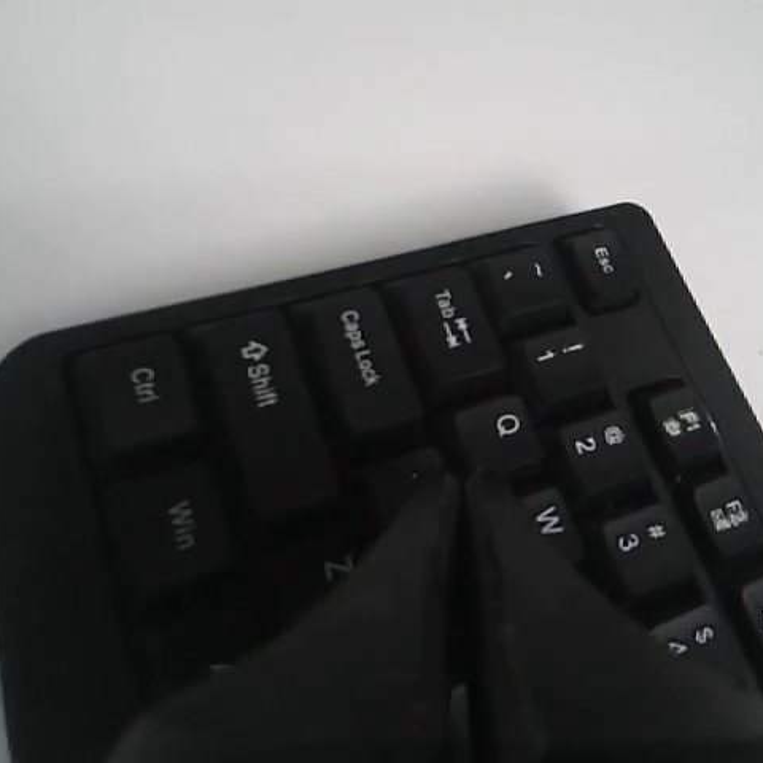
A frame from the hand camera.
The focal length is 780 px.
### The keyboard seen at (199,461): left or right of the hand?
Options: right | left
left

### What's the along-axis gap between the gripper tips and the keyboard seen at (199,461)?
1.6 cm

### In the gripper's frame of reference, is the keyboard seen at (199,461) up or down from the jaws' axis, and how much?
1.0 cm up

